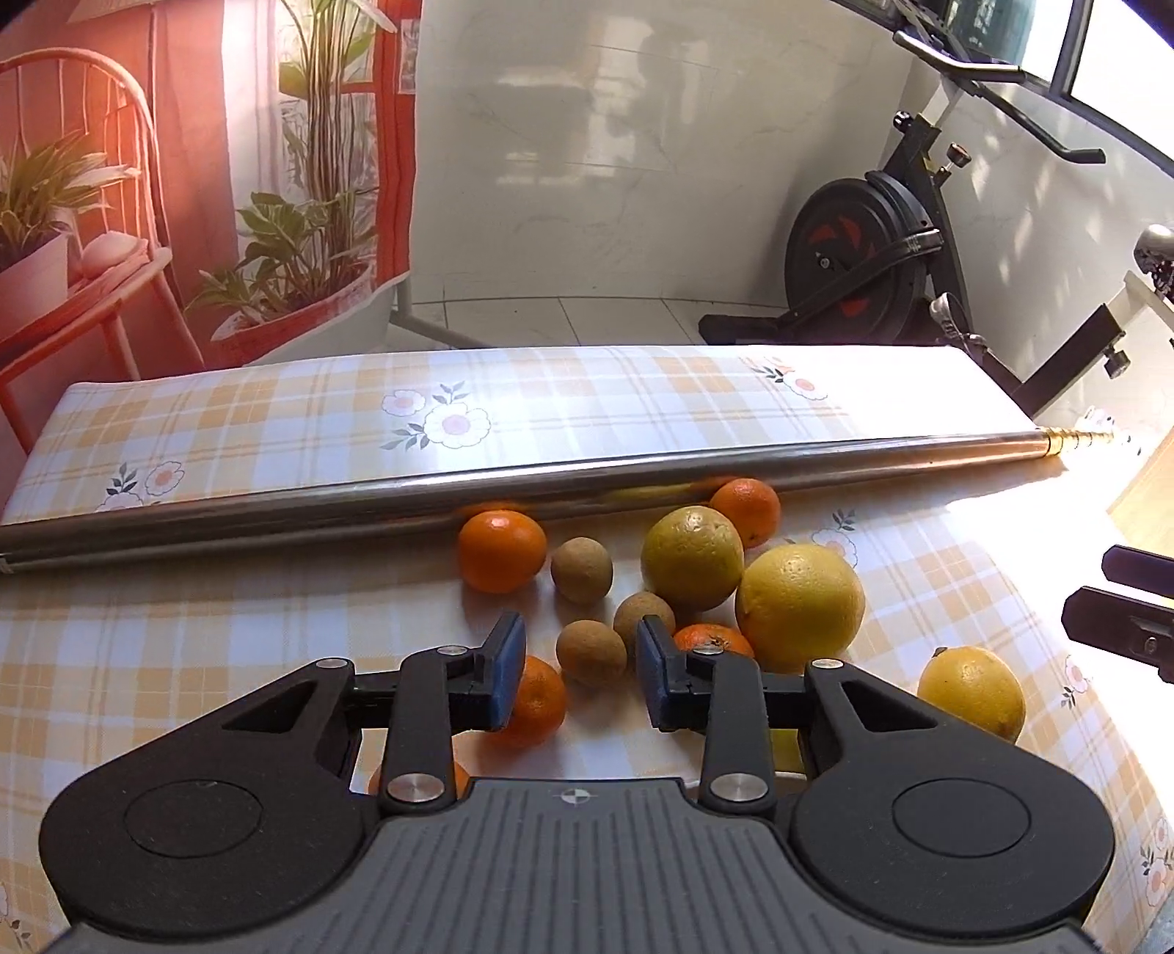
Q: After rotating the photo 90 degrees counterclockwise, is the small brown fruit located at <588, 650> lower or higher than the yellow fruit located at <800, 597>?
A: lower
Q: If a line-scan sensor read this frame column by column starting from the left edge, which would it capture first, the small brown fruit located at <588, 650> or the yellow fruit located at <800, 597>?
A: the small brown fruit
